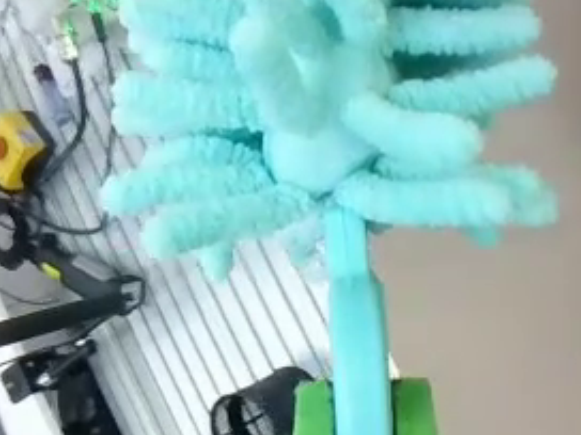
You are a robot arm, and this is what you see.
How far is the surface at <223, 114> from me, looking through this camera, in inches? 4.9 in
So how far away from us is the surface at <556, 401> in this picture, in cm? 51.6 cm
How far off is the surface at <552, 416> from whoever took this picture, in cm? 51.8 cm
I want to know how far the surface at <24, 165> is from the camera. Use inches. 37.8 in
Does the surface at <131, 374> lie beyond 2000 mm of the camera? no
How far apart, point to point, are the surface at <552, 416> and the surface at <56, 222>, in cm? 69.5 cm
